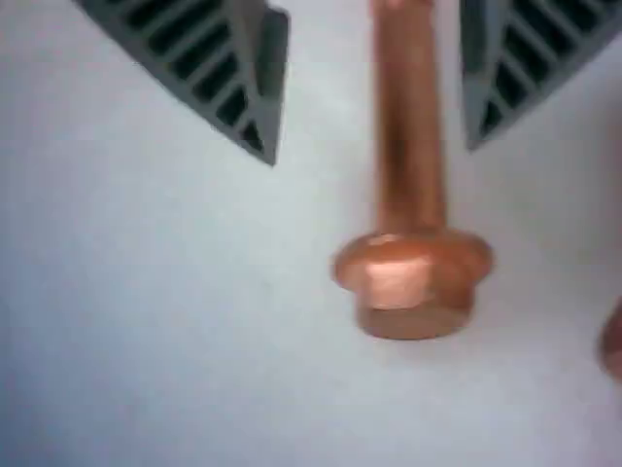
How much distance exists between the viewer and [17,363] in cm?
16.8

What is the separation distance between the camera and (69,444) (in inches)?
7.22

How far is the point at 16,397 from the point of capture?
174mm

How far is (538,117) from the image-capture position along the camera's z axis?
0.129 meters

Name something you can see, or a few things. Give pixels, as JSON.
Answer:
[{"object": "copper bolt", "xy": [408, 195]}, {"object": "white paper", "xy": [147, 341]}]
